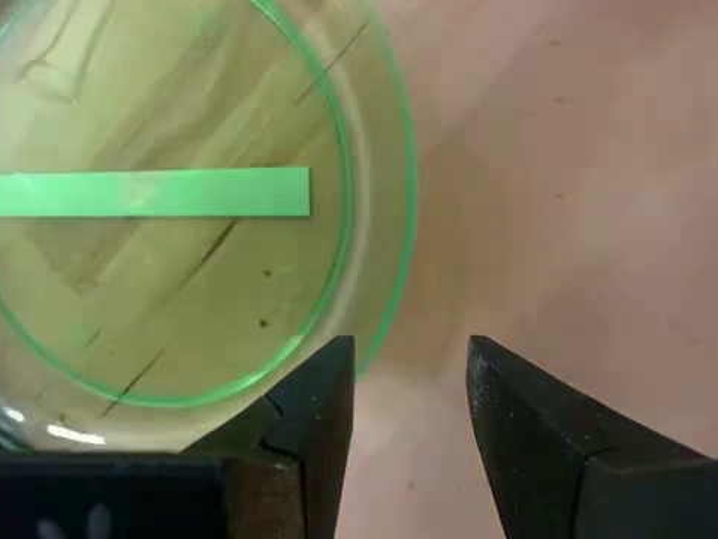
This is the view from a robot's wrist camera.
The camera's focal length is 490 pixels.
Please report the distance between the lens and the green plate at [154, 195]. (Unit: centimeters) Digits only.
13.4
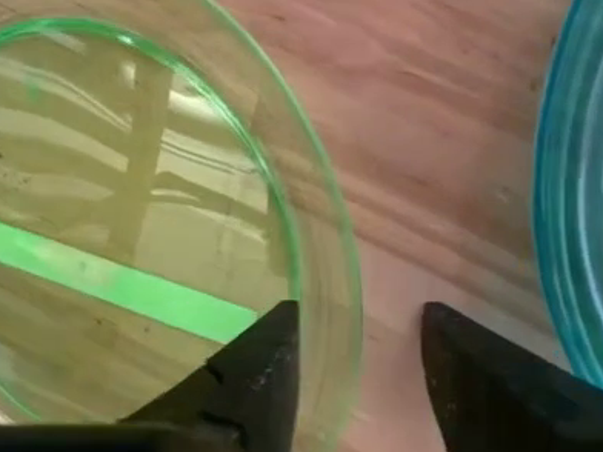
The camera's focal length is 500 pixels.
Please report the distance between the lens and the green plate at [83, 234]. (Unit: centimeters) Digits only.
13.5
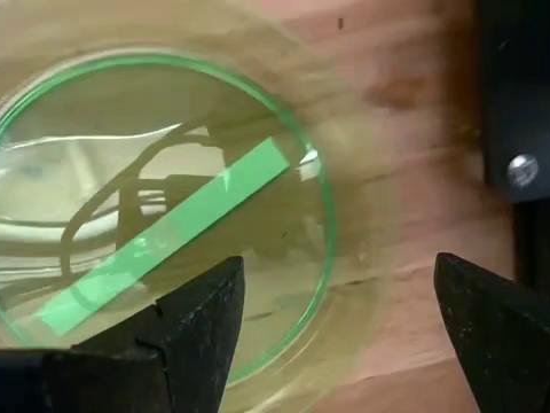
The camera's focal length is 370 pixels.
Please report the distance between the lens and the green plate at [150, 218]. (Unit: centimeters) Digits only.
13.6
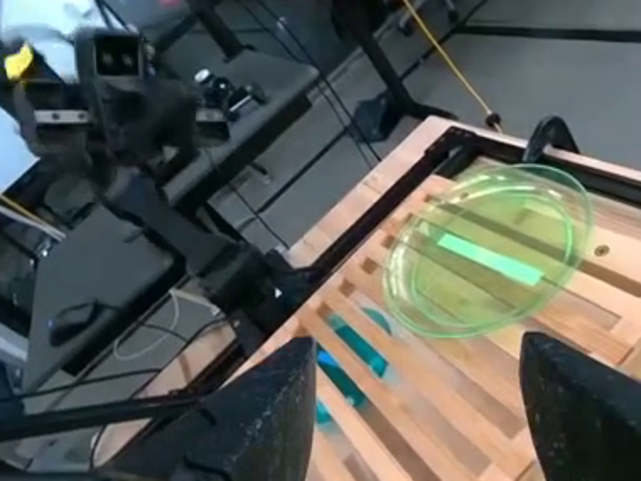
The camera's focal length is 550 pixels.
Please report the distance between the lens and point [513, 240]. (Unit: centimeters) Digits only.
38.2
